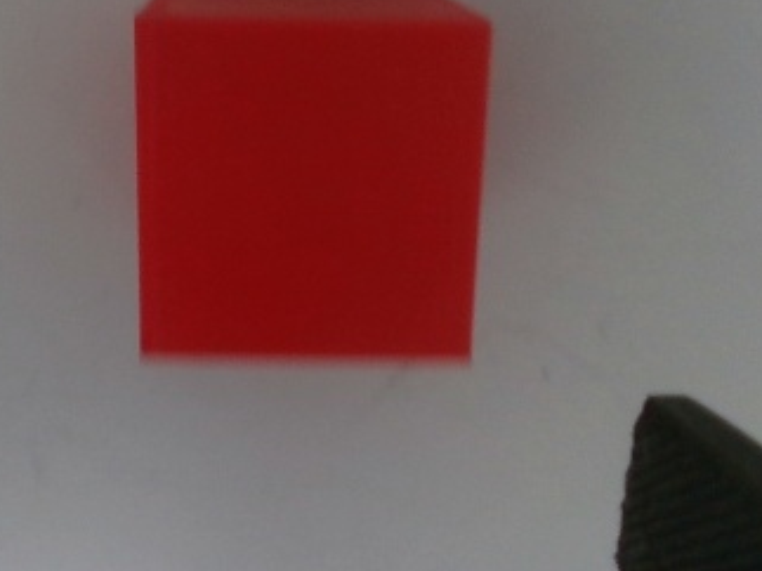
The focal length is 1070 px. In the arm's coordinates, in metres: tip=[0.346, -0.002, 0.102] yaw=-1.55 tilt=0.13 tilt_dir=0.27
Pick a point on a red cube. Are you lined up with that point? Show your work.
Red cube: pixel (310, 168)
Spot straight below the gripper: (303, 346)
Gap right in the picture ≈ 0.001 m
Gap up in the picture ≈ 0.026 m
Picture right, in the arm's axes = (cos(yaw), sin(yaw)) = (cos(-1.55), sin(-1.55)) = (0.021, -1.000)
Picture up, in the arm's axes = (-sin(yaw), cos(yaw)) = (1.000, 0.021)
Move = gap right × picture right + gap up × picture up = 0.001 × (0.021, -1.000) + 0.026 × (1.000, 0.021) = (0.026, 0.000) m
New position = tip + move = (0.346, -0.002) + (0.026, 0.000) = (0.372, -0.002) m
Length of the move = √(0.026² + 0.000²) = 0.026 m
Lined up (within 0.02 m)? 0.026 ≥ 0.02, so no
